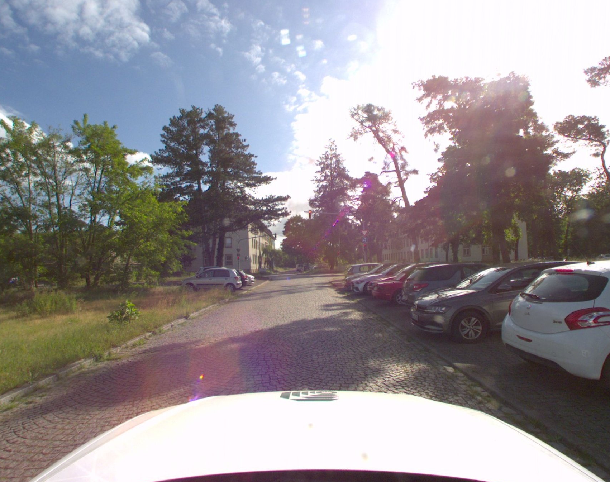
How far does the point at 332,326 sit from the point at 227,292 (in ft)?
36.6

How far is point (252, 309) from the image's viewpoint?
1240cm

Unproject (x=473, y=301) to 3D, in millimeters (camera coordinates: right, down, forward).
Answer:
(3172, 1139, 6517)

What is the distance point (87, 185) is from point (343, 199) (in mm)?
45078

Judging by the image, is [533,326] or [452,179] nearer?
[533,326]

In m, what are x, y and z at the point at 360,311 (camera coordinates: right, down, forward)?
(1.81, 2.30, 11.33)

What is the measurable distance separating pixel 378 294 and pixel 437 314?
18.6 ft

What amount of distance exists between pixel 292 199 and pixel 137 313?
35.4 m

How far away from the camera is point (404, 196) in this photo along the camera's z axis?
133ft

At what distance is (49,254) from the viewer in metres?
19.0

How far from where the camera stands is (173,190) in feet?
122

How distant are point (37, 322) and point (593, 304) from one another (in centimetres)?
1335

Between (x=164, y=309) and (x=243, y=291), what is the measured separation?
37.3 ft

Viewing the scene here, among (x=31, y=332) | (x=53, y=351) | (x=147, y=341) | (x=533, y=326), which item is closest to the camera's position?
(x=533, y=326)

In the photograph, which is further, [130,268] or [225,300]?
[130,268]

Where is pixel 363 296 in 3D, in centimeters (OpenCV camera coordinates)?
(267, 256, 1591)

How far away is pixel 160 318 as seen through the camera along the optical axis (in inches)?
379

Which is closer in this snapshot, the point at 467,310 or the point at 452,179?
the point at 467,310

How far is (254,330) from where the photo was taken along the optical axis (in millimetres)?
8174

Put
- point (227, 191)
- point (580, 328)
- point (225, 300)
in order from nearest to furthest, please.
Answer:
1. point (580, 328)
2. point (225, 300)
3. point (227, 191)

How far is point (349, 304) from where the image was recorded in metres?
13.2

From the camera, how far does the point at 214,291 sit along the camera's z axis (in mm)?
18370

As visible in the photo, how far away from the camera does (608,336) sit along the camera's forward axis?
12.0ft
